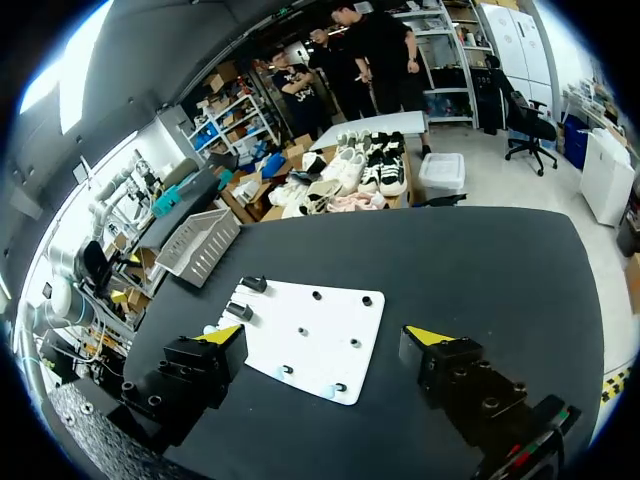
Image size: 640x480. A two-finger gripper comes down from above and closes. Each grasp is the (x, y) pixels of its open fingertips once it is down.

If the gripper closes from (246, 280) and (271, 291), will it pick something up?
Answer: Yes

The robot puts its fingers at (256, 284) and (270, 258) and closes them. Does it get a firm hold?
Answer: No

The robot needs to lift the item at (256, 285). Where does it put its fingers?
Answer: [[252, 300], [261, 273]]

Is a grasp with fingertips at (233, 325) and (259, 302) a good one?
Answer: Yes

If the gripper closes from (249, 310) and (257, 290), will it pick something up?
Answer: No

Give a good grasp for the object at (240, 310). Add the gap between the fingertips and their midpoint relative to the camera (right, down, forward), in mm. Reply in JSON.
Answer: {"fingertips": [[237, 328], [250, 300]], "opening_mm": 58, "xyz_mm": [-145, 114, 349]}

